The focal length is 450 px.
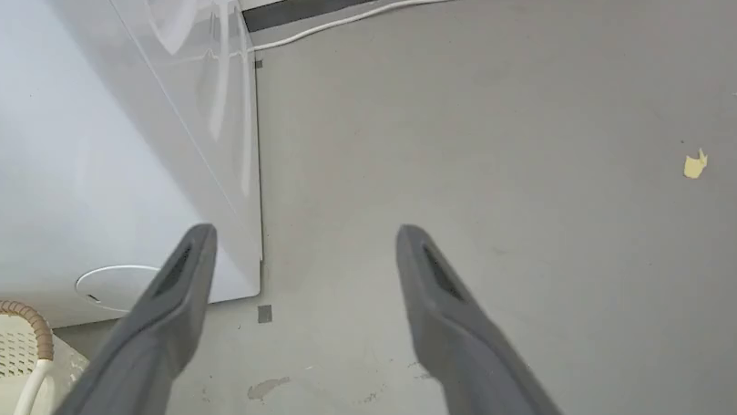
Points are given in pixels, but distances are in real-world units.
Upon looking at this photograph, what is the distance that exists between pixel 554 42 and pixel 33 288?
2.380 feet

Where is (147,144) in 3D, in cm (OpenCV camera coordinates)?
(-14.0, -4.0, 26.4)

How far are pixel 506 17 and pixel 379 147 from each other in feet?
1.003

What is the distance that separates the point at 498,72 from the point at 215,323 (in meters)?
0.510

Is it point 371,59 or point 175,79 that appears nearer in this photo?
point 175,79

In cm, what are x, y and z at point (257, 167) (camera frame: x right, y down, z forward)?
(-15.2, -5.5, 59.2)

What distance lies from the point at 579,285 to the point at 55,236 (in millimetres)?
494

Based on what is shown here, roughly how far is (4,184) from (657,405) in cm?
55.1

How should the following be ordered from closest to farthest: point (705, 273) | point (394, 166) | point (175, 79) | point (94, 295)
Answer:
point (175, 79), point (94, 295), point (705, 273), point (394, 166)

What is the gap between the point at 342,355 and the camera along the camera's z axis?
1.518 feet

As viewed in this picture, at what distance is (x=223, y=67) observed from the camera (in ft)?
1.662

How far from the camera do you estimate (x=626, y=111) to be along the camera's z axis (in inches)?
23.74

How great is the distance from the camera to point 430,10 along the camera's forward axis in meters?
0.754

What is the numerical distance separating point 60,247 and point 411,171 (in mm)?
406

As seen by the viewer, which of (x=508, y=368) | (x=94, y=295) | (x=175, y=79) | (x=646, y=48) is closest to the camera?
(x=508, y=368)

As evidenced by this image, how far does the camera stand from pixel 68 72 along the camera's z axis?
0.692 ft

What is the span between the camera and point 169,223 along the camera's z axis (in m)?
0.332

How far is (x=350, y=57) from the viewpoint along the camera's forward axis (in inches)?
28.26

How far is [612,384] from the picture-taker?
43.1 centimetres

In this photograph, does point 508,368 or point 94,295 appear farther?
point 94,295

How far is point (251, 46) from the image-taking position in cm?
75.6

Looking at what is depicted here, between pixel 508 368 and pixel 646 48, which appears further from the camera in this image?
pixel 646 48

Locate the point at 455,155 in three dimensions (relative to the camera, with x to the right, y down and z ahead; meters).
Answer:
(0.106, -0.066, 0.591)
